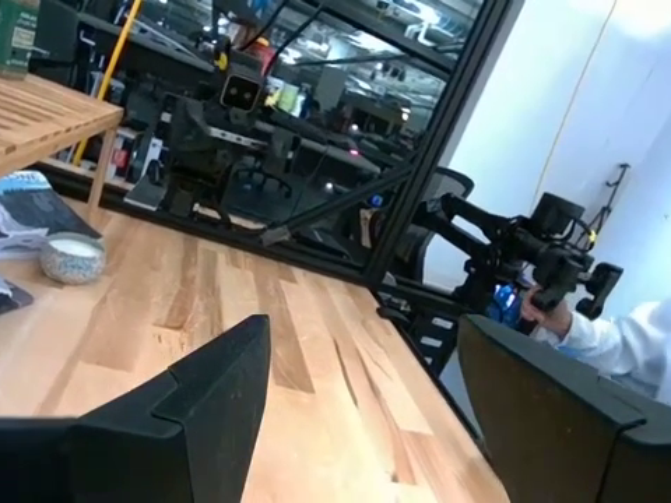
Input: How far does the camera sit from the spot at (53,88), in meters?
Output: ~0.475 meters
Input: Measured from the camera, is the spot at (25,253) farther than the spot at (466,95)?
Output: No
Input: Could you estimate how far the spot at (488,151) is from the camera, in meters?
Output: ~2.877 meters
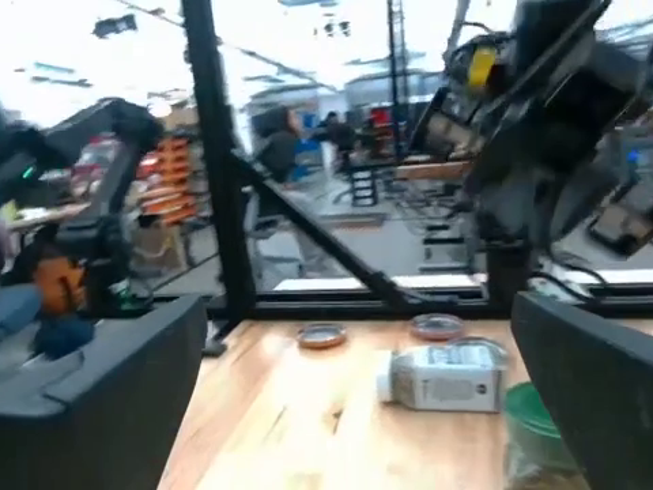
Input: How far does the camera sit from the spot at (314,305), in meters?
Output: ~0.611 meters
Input: Measured from the camera, is the spot at (577,320) farther than the spot at (177,252)?
Output: No
Input: Could you estimate how far the spot at (518,433) is from the camera, in meters?
Output: ~0.191 meters
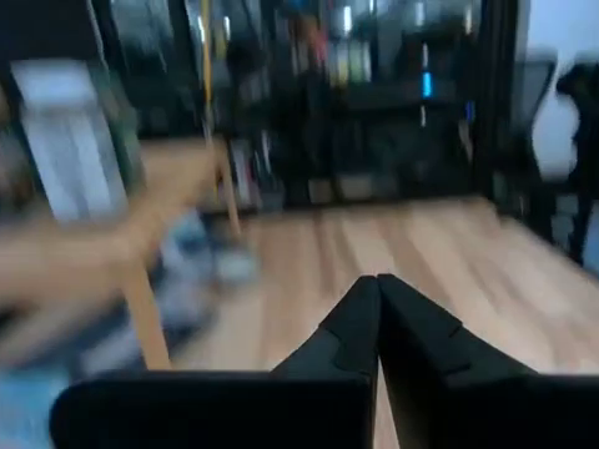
Input: How far does the camera sit from the spot at (250,284), in meters?
Output: ~0.542 meters
Input: Measured from the camera, is the spot at (321,233) farther than the spot at (524,92)?
Output: No
Input: Could you estimate how far the spot at (421,185) is from the camera, in meters?
Output: ~0.822 meters
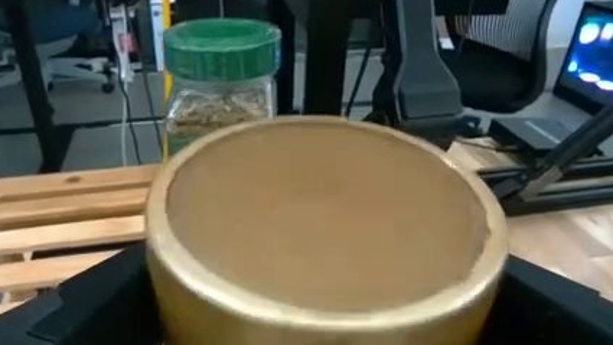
Input: How far does the camera sit from the spot at (600,35), in meters?
Output: ~2.507 meters
Input: Measured from the camera, is the spot at (545,227) farther than the spot at (524,147)?
Output: No
Input: Could you estimate how far the spot at (476,65) is from the camera, in meters?
Output: ~1.820 meters
